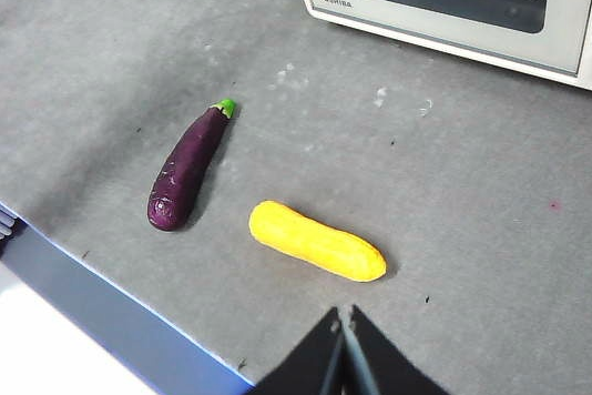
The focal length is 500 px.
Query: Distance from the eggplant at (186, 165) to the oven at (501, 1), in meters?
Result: 0.318m
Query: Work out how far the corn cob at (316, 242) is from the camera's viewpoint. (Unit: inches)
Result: 16.2in
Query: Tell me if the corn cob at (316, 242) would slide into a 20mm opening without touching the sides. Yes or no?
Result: no
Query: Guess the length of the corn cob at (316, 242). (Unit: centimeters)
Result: 12.9cm
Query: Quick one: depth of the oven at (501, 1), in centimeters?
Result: 41.2cm
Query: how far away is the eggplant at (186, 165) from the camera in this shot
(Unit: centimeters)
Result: 48.6cm
